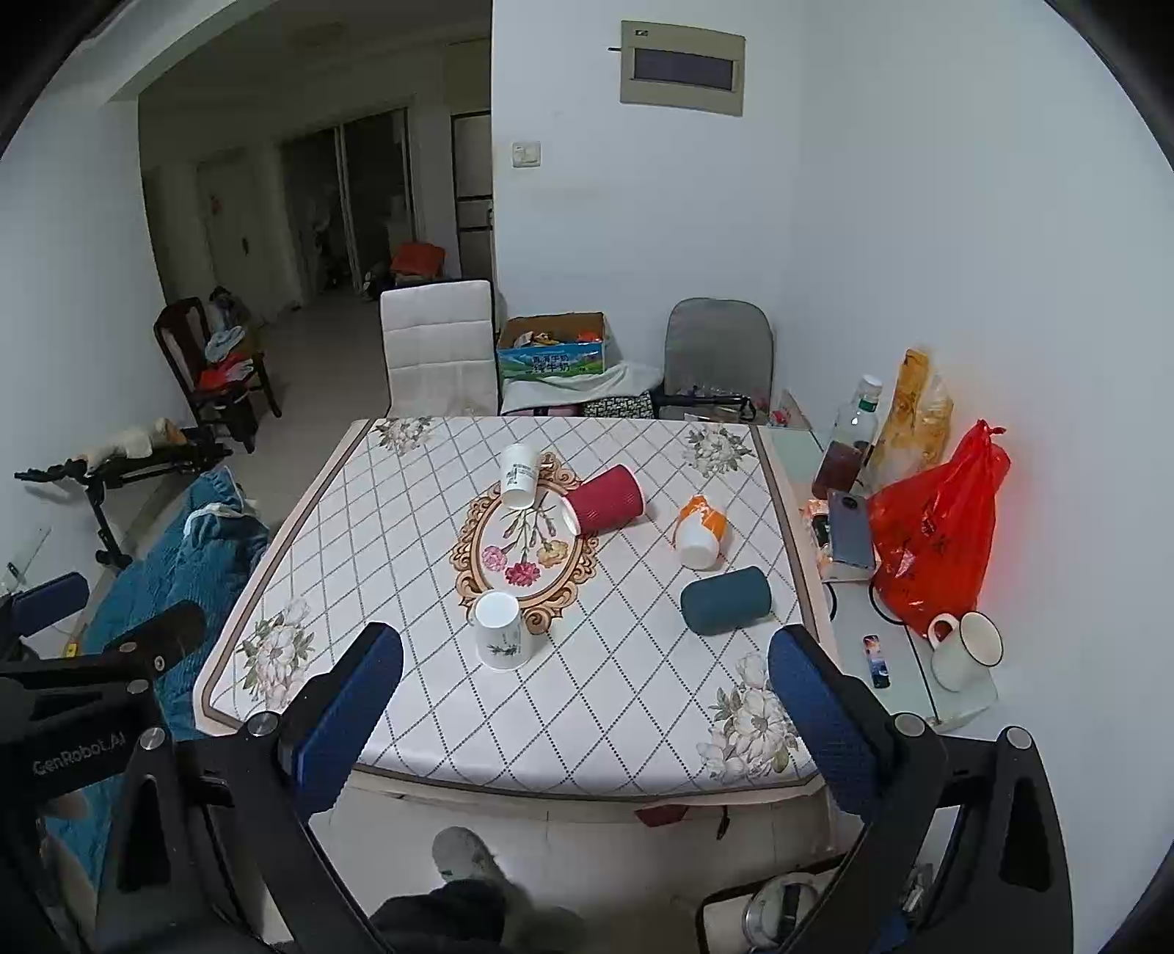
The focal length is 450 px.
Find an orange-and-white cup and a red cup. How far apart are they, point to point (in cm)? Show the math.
Orange-and-white cup: at (698, 531), depth ~ 61.3 cm
Red cup: at (609, 498), depth ~ 66.0 cm
Gap in the image plane ~ 13.1 cm
Depth gap = 66.0 - 61.3 = 4.7 cm
Distance = sqrt(gap in the image plane**2 + depth gap**2) = sqrt(13.1**2 + 4.7**2) = 13.9 cm
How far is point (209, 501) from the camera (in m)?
1.01
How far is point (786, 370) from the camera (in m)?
1.39
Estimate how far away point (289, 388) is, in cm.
260.4
